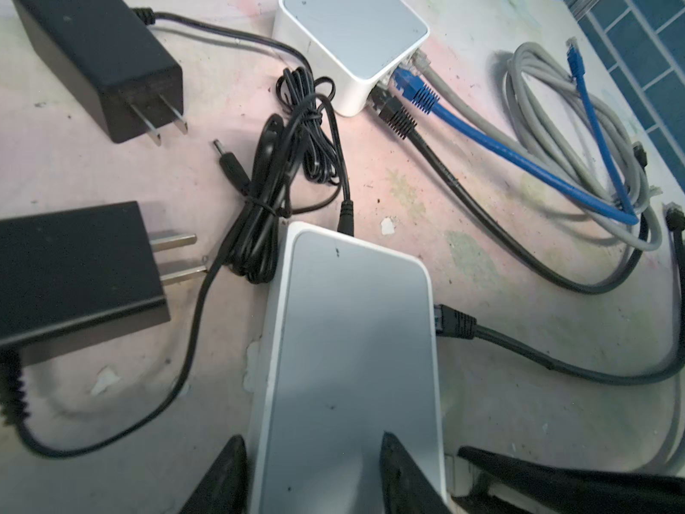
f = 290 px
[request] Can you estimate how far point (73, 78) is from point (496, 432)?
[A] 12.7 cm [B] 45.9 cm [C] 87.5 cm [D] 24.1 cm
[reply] D
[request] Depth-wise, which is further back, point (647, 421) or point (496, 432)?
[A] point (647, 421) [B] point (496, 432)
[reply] A
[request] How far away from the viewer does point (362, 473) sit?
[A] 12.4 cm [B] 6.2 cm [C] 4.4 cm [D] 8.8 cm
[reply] D
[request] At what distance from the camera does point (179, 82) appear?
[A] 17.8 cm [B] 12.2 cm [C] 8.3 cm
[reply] B
